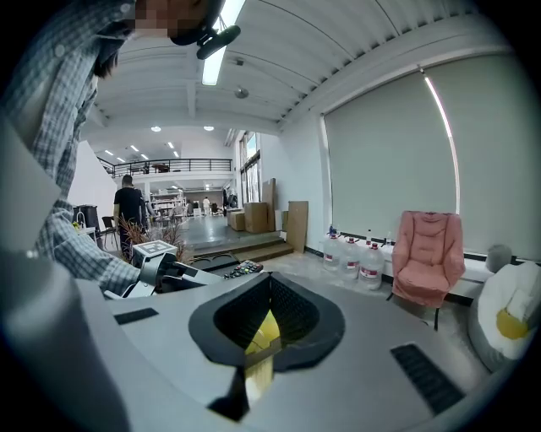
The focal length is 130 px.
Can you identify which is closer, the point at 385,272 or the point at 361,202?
the point at 385,272

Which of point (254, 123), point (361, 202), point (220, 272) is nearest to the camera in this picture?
point (220, 272)

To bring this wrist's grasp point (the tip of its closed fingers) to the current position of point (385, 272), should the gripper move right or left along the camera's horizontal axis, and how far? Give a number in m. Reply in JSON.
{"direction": "right", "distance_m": 1.272}

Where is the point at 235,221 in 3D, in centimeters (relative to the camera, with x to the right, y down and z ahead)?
(-91.1, 22.5, 312.9)

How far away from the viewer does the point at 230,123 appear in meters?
2.15

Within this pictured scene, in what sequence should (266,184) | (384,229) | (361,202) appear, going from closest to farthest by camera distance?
1. (384,229)
2. (361,202)
3. (266,184)

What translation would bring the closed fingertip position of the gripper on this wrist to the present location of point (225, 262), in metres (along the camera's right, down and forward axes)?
(-0.173, 0.142, 0.355)

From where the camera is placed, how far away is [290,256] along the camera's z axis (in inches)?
87.59

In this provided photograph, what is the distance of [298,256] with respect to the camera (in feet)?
7.09

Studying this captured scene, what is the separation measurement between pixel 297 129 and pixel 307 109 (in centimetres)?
43.4

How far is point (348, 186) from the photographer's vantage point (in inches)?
66.17

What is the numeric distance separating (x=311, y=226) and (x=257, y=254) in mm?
1084

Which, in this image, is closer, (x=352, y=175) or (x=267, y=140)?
(x=352, y=175)

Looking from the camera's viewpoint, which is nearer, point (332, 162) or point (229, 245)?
point (332, 162)

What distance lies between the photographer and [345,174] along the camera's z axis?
1.71 metres

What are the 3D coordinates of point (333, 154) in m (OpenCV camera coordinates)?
(0.985, -0.925, 1.833)

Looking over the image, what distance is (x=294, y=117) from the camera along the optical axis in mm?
2126

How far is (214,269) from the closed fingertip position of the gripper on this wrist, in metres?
0.41

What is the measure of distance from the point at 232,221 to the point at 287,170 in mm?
1930

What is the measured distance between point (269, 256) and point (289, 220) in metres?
0.88

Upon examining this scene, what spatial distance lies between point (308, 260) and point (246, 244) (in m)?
1.20

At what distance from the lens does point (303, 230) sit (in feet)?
7.58

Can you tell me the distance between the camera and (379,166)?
1237 millimetres

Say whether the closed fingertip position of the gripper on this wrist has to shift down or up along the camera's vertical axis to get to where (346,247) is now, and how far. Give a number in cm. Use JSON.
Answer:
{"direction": "down", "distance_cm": 38.2}

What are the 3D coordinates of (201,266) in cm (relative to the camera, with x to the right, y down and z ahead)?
(-26.3, 20.2, 42.5)

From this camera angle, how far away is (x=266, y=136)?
3322 mm

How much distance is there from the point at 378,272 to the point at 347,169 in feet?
4.59
